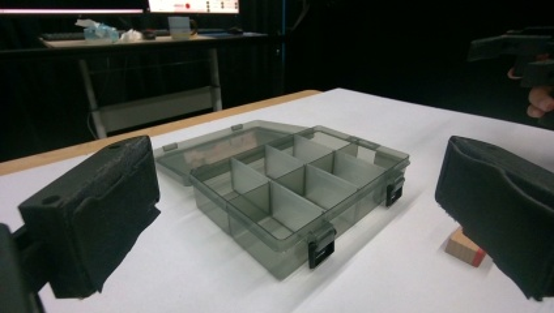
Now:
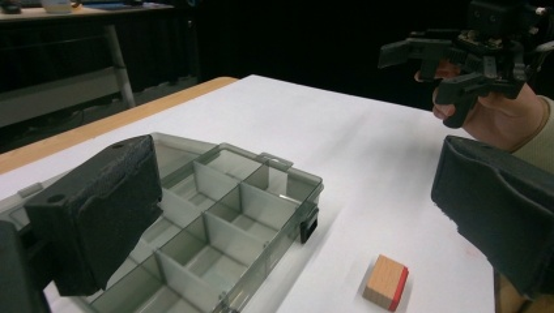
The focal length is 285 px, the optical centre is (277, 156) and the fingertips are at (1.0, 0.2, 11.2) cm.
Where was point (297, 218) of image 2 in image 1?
[385, 179]
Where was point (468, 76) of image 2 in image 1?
out of view
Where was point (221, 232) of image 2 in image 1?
[319, 183]
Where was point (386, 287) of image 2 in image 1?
[470, 243]
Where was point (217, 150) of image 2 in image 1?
[312, 131]
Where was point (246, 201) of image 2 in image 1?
[337, 167]
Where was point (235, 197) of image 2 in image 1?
[329, 162]
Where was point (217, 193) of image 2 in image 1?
[315, 156]
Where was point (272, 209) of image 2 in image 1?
[361, 173]
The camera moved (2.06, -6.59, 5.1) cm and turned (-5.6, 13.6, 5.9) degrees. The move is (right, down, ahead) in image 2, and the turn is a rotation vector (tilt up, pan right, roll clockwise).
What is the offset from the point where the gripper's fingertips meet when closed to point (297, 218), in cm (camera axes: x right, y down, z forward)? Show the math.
Match in image 1: (385, 179)
Lens distortion: small
With the camera's turn undone = (385, 179) rotated by (5.6, -13.6, -5.9) degrees = (313, 143)
Parallax in y = 143 - 218 = -75 px
Pixels from centre = 143 - 156 = -13 px
Depth = (focal length * move down - pixels from centre * move ahead) / parallax = (285 * (-6.59) - (-13) * 5.1) / (-75) = (-1878.15 - (-66.3)) / (-75) = -1811.85 / (-75) = 24.2 cm
Right of the camera = (x - centre x) * depth / focal length = (297 - 277) * 24.2 / 285 = 1.7 cm
Down from the camera = (y - centre y) * depth / focal length = (218 - 156) * 24.2 / 285 = 5.3 cm
Offset = (right, down, depth) - fingertips = (1.7, 5.3, 24.2) - (1.0, 0.2, 11.2) = (0.7, 5.1, 13.0) cm
Between the fingers? no
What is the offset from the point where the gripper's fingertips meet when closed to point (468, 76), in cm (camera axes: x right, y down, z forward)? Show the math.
Match in image 1: out of view, so can't triangulate
Depth by eye ≈ 25.4 cm
Right of the camera ≈ 17.3 cm
Down from the camera ≈ -7.3 cm
Offset = (right, down, depth) - fingertips = (17.3, -7.3, 25.4) - (1.0, 0.2, 11.2) = (16.3, -7.5, 14.2) cm
Between the fingers? no
